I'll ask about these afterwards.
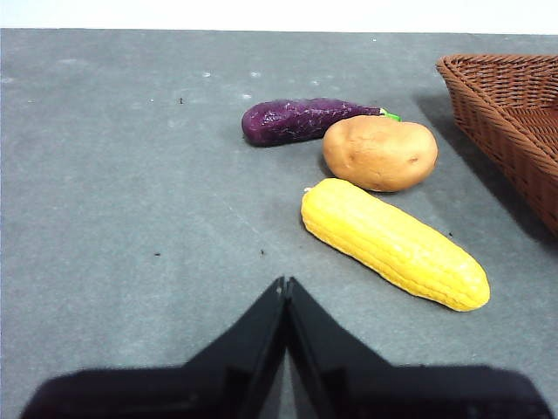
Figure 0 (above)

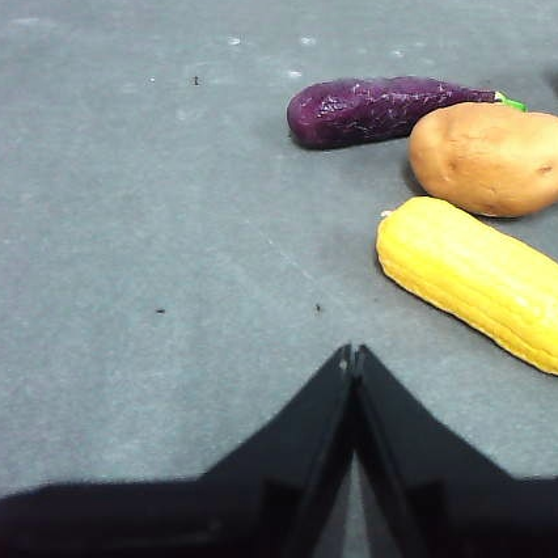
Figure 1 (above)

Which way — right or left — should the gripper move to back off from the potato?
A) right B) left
B) left
